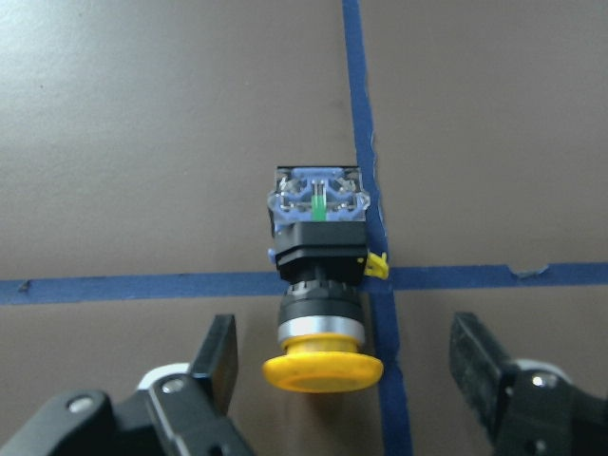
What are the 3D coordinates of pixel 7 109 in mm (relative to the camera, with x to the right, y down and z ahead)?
(-145, -55, 210)

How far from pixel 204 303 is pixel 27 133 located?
0.120 metres

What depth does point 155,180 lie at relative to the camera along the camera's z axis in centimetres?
19.6

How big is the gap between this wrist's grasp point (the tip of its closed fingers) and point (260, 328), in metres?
0.032

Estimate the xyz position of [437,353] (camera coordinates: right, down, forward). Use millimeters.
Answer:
(47, 48, 167)

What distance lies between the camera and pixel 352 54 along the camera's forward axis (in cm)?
23.5

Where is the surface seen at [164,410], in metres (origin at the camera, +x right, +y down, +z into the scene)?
(-0.032, 0.040, 0.095)

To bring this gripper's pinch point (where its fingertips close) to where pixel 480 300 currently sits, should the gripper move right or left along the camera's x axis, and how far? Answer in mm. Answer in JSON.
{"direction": "right", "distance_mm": 56}

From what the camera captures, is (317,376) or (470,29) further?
(470,29)

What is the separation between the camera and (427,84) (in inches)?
8.98

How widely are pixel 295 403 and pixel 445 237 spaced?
9.1 cm

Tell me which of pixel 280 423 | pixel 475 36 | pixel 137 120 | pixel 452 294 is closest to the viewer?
pixel 280 423

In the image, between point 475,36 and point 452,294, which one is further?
point 475,36

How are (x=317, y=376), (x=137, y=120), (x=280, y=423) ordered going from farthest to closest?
(x=137, y=120) → (x=280, y=423) → (x=317, y=376)

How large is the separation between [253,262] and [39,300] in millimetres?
83

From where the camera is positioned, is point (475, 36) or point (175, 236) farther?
point (475, 36)

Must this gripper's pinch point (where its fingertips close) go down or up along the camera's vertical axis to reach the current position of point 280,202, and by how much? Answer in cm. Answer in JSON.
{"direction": "up", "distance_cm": 4.7}

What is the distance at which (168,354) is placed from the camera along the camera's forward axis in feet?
0.535

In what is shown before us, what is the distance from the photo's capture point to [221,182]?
19.7 cm

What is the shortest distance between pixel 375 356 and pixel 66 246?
0.131 meters

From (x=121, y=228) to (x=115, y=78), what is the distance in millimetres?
85

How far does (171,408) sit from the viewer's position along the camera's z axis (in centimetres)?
9.7

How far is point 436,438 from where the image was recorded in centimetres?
15.4

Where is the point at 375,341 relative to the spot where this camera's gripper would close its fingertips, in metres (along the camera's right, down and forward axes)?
(0.013, 0.005, 0.009)

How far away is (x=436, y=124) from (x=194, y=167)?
11.7 centimetres

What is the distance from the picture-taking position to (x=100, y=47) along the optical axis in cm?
23.0

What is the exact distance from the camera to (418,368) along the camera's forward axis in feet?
0.540
